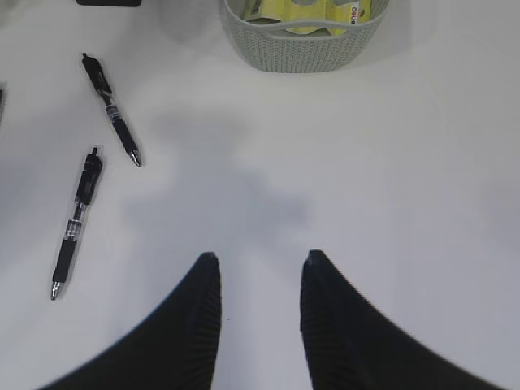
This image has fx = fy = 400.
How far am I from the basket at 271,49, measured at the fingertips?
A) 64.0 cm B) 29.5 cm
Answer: B
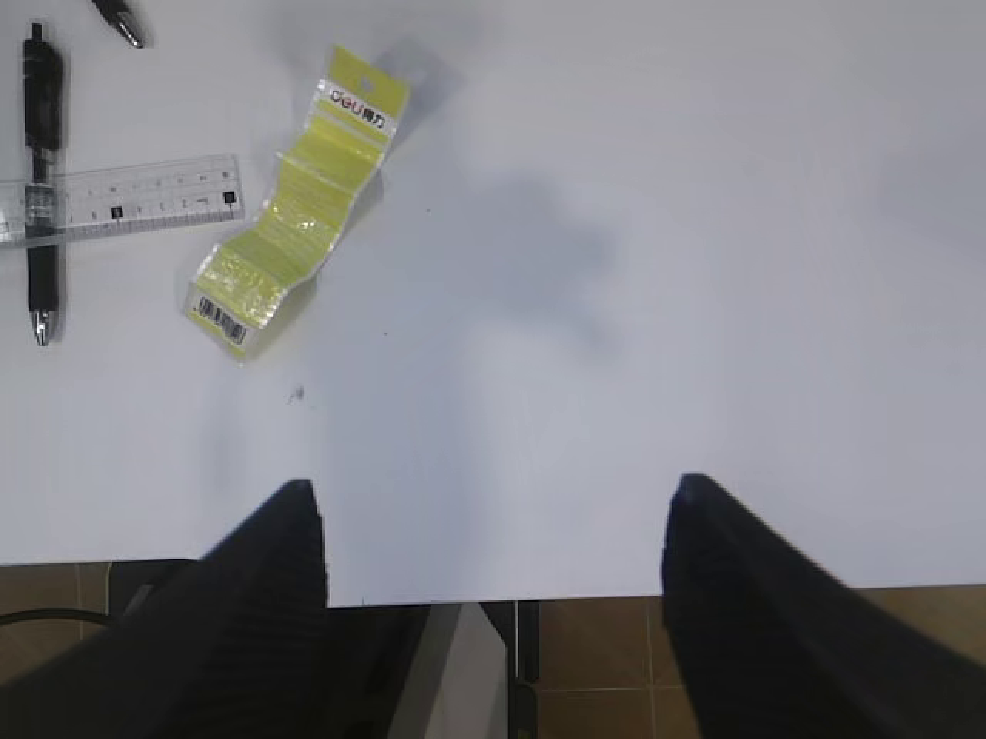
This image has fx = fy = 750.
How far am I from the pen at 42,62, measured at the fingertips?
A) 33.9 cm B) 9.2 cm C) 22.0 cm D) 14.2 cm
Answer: A
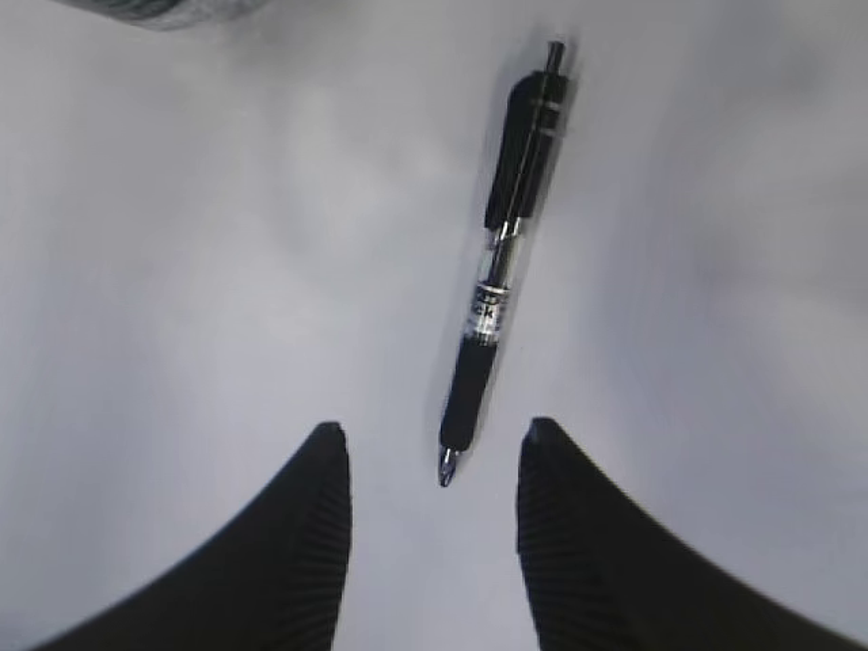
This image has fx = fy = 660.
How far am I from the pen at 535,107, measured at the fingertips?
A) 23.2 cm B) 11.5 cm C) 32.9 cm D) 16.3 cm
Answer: B
